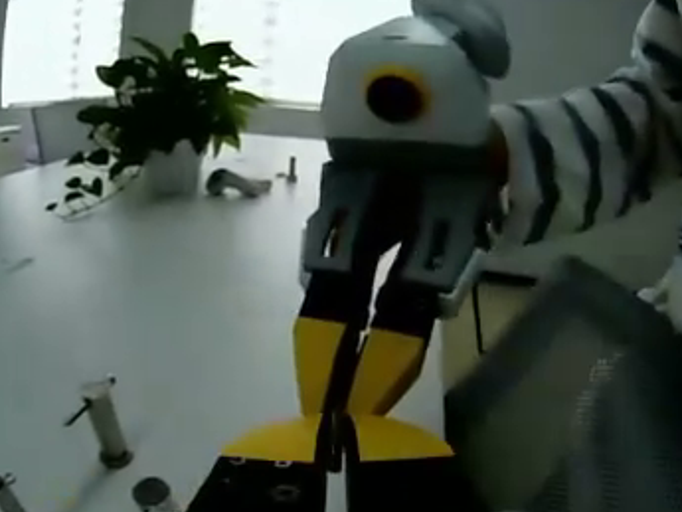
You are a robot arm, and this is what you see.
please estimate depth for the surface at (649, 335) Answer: roughly 0.207 m
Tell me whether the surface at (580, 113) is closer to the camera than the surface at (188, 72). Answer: yes
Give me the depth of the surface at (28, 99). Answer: roughly 2.915 m
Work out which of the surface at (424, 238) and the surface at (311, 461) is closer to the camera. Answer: the surface at (311, 461)
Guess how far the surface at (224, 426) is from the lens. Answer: roughly 0.298 m
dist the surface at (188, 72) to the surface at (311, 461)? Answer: roughly 0.930 m
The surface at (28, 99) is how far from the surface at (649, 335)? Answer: roughly 4.388 m
